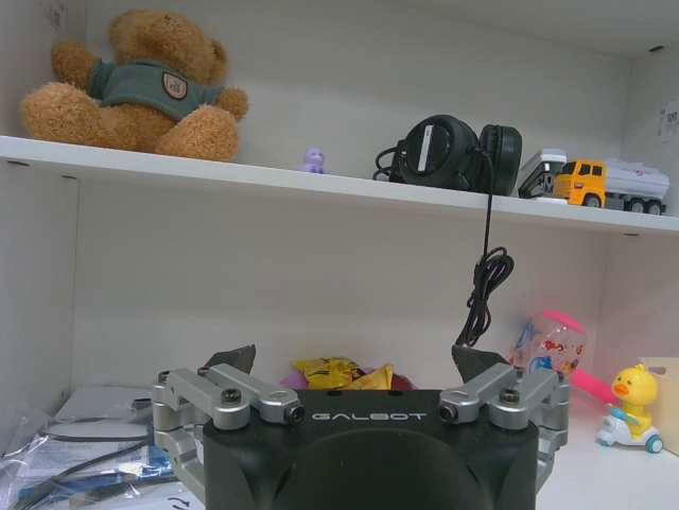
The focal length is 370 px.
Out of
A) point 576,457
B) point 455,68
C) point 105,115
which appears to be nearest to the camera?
point 105,115

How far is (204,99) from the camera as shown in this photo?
459 millimetres

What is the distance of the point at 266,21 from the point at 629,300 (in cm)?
79.9

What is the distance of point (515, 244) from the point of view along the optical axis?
0.679m

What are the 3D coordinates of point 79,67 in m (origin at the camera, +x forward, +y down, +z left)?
(0.419, -0.199, 0.298)

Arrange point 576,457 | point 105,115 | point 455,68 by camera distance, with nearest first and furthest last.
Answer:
point 105,115, point 576,457, point 455,68

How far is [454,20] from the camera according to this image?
62.0cm

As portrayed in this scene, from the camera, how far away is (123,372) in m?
0.537

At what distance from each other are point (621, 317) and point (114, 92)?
35.50 inches

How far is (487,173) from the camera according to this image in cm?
44.4

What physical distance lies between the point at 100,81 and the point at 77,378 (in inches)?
16.07

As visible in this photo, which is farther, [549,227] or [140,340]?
[549,227]

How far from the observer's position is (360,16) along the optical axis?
22.83 inches

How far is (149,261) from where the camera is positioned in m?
0.534

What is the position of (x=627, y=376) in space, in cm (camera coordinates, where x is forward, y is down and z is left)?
(54.8, 20.5, -43.7)

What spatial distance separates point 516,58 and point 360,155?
0.346m

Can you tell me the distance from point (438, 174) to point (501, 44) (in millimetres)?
381

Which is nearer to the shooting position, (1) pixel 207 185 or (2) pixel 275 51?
(1) pixel 207 185

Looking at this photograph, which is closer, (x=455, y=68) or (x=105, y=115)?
(x=105, y=115)

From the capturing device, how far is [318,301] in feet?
1.964

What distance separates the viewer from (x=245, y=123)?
0.553 m

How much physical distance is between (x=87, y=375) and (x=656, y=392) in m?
0.830

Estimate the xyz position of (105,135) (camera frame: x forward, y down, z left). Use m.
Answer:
(0.359, -0.104, 0.228)
